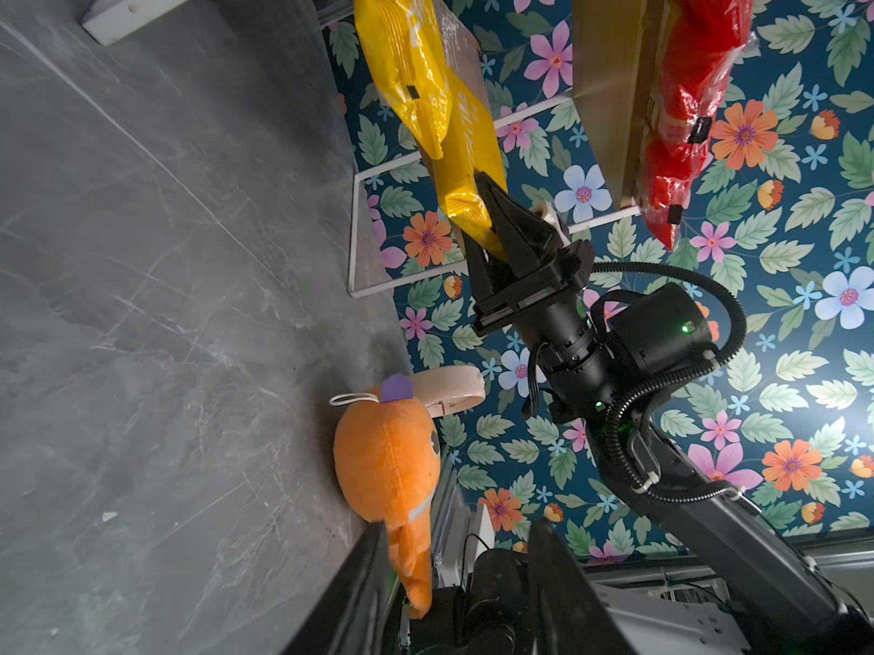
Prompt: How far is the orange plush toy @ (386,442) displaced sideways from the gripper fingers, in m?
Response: Close to 0.060 meters to the left.

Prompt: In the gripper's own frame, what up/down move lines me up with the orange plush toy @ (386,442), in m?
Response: You'd move 0.125 meters down.

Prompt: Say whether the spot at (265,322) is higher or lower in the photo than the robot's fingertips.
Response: In the photo, the spot at (265,322) appears higher than the robot's fingertips.

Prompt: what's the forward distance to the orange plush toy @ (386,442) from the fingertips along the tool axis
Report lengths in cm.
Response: Something like 17.2 centimeters.

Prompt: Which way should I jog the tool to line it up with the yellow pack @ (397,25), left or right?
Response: Hmm, left.

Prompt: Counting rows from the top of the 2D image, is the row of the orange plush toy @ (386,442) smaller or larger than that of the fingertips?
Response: The row number is smaller for the orange plush toy @ (386,442).

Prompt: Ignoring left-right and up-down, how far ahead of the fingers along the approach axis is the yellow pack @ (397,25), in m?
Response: Approximately 0.169 meters.

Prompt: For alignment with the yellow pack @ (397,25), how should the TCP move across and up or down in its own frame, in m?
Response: Move 0.030 meters to the left and 0.134 meters up.

